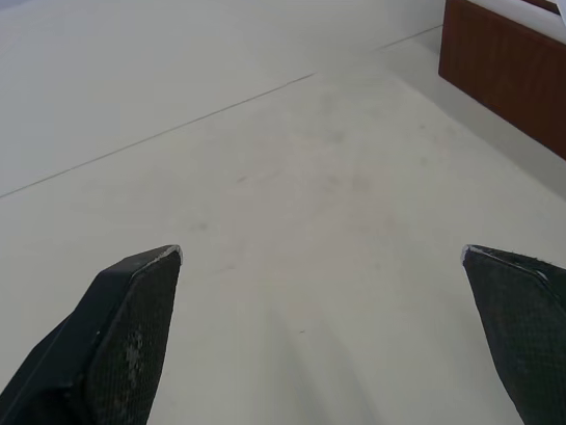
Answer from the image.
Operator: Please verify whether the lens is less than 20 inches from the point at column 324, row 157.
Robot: Yes.
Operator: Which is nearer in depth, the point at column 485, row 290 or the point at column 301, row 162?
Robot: The point at column 485, row 290 is the nearer one.
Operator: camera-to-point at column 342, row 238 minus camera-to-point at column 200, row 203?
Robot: Roughly -1.4 inches.
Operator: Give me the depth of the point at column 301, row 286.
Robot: Somewhere near 7.1 inches.
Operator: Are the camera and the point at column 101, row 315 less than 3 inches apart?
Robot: Yes.
